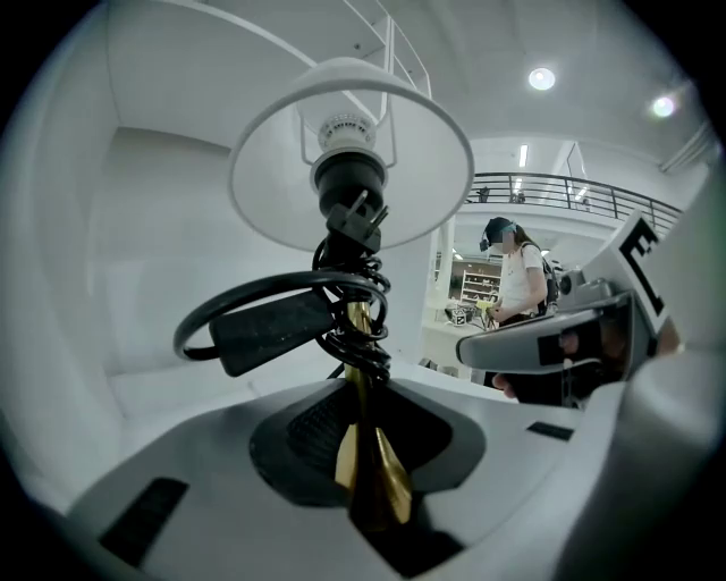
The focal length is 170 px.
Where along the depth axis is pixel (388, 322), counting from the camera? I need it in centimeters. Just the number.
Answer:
57.2
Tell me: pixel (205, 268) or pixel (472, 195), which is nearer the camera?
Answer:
pixel (205, 268)
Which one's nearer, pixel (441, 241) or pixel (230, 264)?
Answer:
pixel (230, 264)
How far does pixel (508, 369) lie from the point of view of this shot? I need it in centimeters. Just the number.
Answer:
9.1
